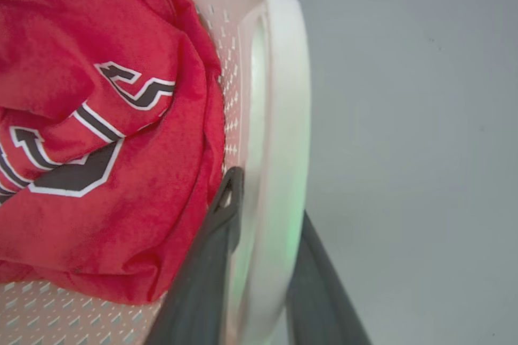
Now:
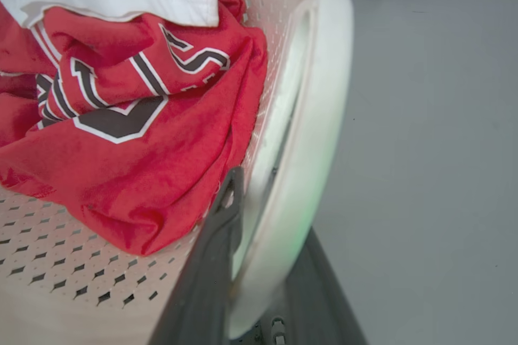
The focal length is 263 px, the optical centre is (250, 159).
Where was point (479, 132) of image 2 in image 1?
[458, 156]
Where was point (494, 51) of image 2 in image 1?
[469, 30]
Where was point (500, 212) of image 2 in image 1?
[491, 266]
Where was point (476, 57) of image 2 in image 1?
[444, 41]
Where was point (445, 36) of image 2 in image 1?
[398, 11]
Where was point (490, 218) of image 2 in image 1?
[479, 279]
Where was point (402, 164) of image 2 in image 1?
[351, 226]
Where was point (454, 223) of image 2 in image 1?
[433, 300]
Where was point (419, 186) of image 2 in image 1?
[379, 255]
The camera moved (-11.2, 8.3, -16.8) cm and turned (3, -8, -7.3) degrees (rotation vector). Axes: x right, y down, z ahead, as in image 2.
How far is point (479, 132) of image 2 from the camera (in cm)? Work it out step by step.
Match in image 1: (458, 156)
Lens distortion: too large to triangulate
Estimated depth ≈ 40.3 cm
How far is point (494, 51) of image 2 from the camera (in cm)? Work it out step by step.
Match in image 1: (469, 30)
Lens distortion: too large to triangulate
Estimated depth ≈ 40.4 cm
